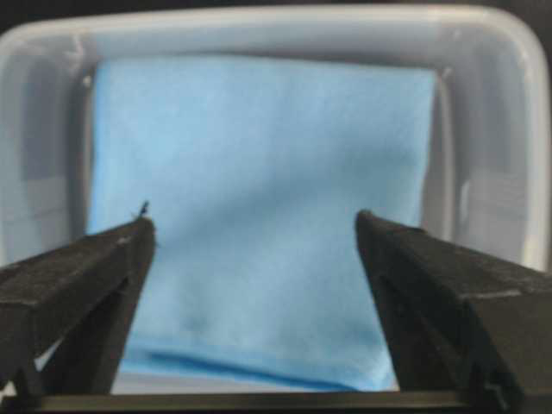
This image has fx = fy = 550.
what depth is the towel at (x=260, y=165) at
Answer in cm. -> Roughly 22.5 centimeters.
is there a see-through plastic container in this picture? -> yes, there's a clear plastic bin in view.
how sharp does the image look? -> it's fairly soft and blurry, without much fine detail.
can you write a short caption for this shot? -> a gripper hovers over a light blue cloth lying in a clear plastic bin.
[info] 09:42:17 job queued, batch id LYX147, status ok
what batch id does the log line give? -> LYX147
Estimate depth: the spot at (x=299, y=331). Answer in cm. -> Roughly 22.5 centimeters.
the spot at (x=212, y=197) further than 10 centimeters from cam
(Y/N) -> Y.
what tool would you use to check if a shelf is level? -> a spirit level
